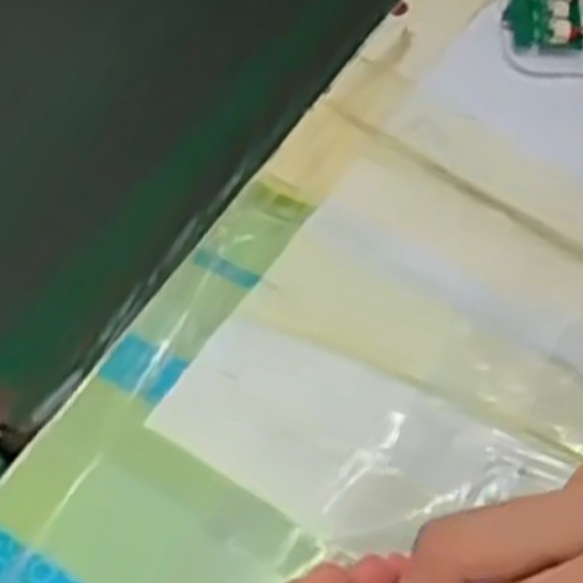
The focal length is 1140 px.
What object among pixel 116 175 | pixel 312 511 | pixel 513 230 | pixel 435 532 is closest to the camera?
pixel 435 532

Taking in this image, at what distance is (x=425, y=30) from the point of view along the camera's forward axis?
18.64 inches

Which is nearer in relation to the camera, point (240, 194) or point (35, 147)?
point (240, 194)

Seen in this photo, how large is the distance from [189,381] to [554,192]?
0.155 m

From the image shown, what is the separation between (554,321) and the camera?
0.404 meters

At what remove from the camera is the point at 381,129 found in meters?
0.450

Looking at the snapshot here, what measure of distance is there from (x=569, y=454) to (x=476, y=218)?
3.85 inches

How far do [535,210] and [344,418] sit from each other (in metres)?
0.112

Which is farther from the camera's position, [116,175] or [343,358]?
[116,175]

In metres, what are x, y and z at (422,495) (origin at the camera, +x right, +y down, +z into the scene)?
(0.043, 0.067, 0.376)

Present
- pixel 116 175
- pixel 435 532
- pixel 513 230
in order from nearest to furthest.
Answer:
pixel 435 532 → pixel 513 230 → pixel 116 175

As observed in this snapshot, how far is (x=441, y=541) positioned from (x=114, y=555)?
13.7 centimetres

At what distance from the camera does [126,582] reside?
0.365 metres

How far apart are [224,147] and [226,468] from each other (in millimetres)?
261

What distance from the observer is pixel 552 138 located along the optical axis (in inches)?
17.37

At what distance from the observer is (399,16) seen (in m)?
0.477

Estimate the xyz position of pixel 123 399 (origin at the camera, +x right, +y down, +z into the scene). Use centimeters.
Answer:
(-5.6, 3.6, 39.4)

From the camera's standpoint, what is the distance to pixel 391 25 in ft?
1.561

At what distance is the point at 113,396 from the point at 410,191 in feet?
0.442

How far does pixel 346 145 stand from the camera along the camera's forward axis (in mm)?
446

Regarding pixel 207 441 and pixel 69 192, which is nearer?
pixel 207 441

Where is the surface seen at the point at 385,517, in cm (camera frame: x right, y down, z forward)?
(3.1, 7.4, 37.5)

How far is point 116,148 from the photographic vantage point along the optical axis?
2.050ft
